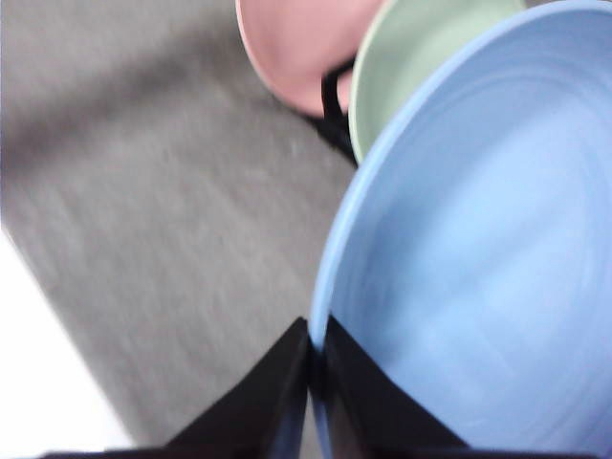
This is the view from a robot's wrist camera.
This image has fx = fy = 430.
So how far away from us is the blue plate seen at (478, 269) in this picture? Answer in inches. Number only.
6.5
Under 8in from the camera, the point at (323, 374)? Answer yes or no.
yes
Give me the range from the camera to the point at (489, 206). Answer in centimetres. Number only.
16.1
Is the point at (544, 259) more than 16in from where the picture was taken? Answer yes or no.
no
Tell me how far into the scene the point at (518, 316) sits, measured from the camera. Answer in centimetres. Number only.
17.4
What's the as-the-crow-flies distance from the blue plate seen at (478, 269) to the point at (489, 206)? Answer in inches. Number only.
1.0
